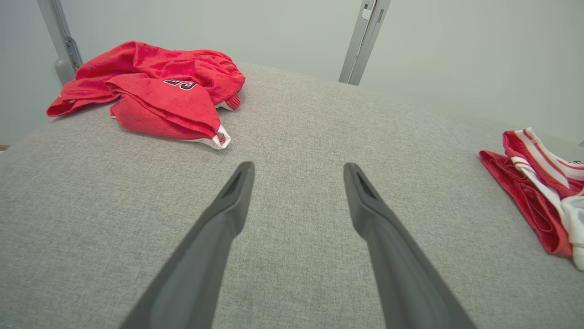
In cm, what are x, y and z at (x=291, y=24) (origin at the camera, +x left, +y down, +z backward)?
(0.1, -41.4, -68.6)

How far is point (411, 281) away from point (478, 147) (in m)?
0.381

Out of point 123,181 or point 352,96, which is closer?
point 123,181

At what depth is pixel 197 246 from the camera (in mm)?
67

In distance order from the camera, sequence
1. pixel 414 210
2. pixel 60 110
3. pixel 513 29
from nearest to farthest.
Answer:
pixel 414 210
pixel 60 110
pixel 513 29

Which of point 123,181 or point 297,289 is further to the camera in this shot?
point 123,181

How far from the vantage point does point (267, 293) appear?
0.156 metres

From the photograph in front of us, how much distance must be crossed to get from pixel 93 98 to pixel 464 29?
0.907 m

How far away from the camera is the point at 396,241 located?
0.218 feet

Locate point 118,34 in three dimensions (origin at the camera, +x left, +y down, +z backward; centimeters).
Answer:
(60.2, -43.0, -74.2)

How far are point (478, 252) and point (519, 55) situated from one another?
0.825 meters

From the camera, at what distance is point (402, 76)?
0.745m

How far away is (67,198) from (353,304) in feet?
0.789

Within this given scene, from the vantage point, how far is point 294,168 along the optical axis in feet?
0.770

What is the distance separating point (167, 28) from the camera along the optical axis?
0.723m

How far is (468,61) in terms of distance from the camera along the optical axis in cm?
69.2

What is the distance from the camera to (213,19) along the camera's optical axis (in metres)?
0.697

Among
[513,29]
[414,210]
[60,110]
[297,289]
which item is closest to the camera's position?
[297,289]

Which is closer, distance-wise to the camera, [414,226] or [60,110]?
[414,226]

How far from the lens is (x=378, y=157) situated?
10.62 inches

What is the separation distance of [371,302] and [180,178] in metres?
0.188

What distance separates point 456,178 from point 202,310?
30.6cm

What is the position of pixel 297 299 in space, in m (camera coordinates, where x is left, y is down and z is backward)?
(-0.004, 0.100, -0.156)
